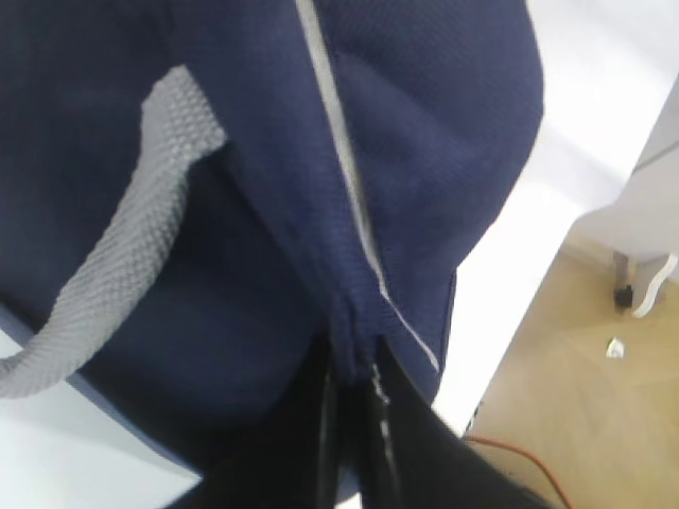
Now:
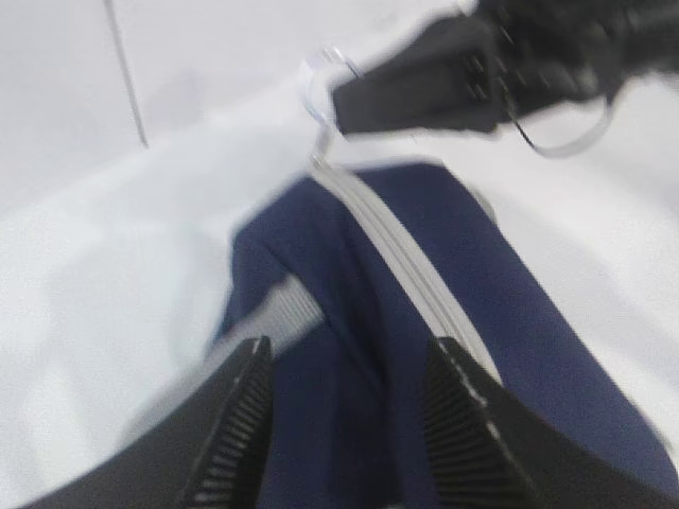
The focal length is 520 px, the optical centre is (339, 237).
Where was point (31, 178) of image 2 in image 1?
out of view
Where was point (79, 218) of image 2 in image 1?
out of view
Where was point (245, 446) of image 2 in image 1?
on the gripper
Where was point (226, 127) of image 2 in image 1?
out of view
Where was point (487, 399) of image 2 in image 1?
on the gripper
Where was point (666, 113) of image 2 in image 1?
out of view
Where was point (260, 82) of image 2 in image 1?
out of view
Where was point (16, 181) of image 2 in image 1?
out of view
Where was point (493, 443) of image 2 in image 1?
on the gripper
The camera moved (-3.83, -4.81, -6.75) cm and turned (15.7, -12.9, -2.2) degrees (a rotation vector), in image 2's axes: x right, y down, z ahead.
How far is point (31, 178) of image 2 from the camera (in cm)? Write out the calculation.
In image 1: out of view, so can't triangulate
Depth by eye ≈ 48.2 cm
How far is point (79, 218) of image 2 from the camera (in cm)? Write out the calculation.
In image 1: out of view, so can't triangulate
Depth by eye ≈ 47.7 cm
